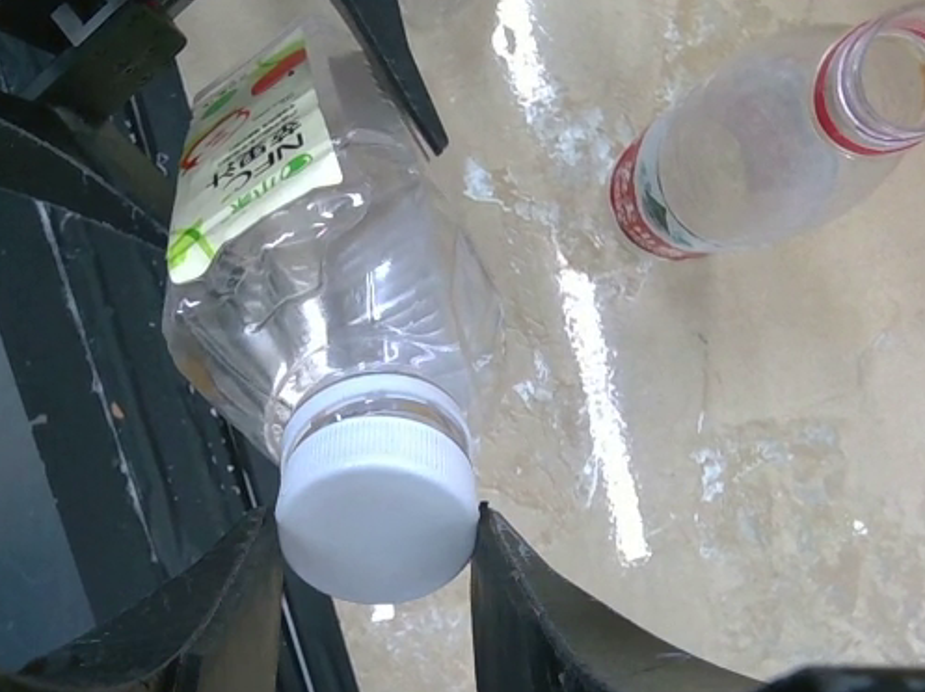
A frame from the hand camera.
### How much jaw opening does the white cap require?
~3.7 cm.

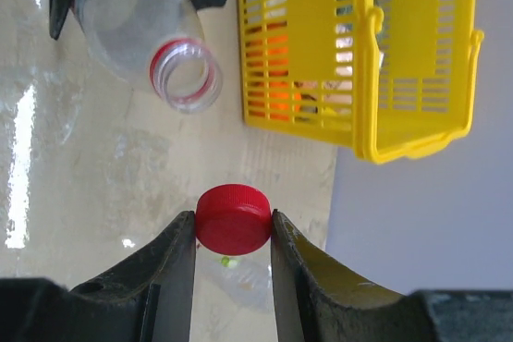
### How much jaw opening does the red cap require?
~2.9 cm.

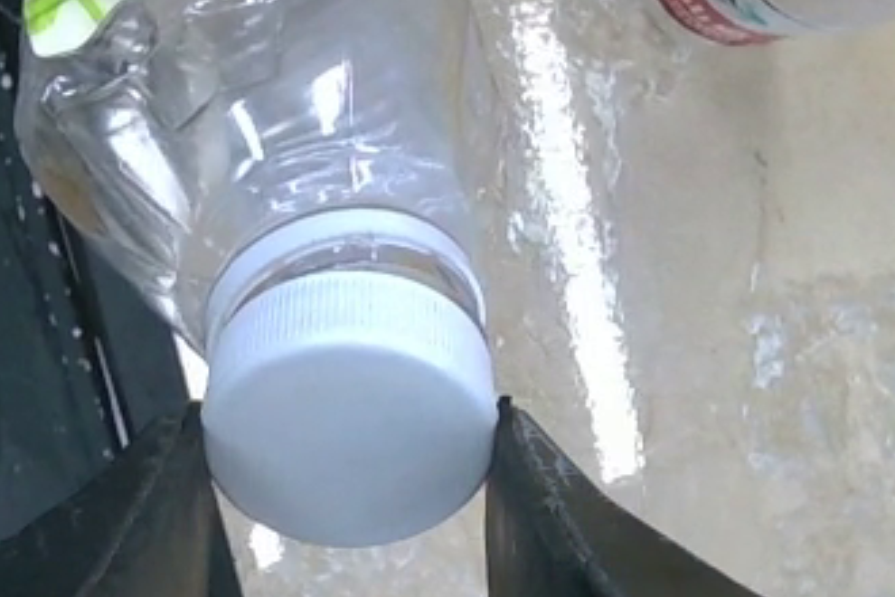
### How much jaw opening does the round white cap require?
~3.7 cm.

